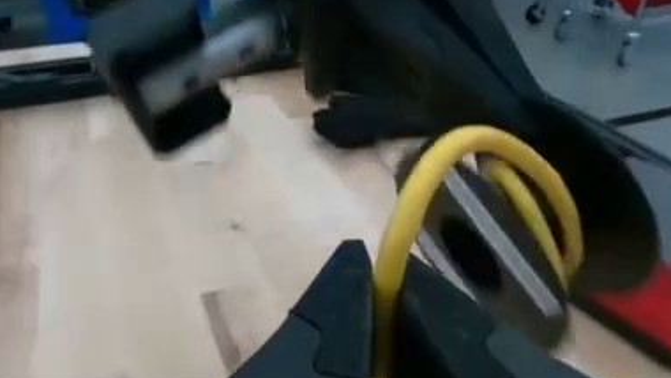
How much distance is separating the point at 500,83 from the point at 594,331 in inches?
8.86

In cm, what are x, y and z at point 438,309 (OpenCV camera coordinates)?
(1.4, 1.6, 7.8)

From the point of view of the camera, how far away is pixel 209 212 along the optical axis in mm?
417

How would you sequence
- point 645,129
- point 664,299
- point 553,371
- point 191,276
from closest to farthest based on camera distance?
1. point 553,371
2. point 664,299
3. point 191,276
4. point 645,129

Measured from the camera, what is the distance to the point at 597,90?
8.261 feet

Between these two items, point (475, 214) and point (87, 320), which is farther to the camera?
point (87, 320)

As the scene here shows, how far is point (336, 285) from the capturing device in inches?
3.36

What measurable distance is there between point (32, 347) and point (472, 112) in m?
0.272

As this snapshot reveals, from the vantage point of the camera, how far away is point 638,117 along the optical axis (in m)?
2.303

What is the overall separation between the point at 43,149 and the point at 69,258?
6.41 inches

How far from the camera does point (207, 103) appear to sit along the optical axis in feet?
0.633

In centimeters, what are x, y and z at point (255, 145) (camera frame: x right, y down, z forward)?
(-7.1, -3.8, 50.2)

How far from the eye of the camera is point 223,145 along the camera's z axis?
0.500m

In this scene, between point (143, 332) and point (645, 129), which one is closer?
point (143, 332)

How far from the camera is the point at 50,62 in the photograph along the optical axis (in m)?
0.603

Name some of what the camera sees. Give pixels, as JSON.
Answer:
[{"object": "yellow cord", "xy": [472, 140]}]

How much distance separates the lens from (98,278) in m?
0.355

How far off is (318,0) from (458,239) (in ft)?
0.255
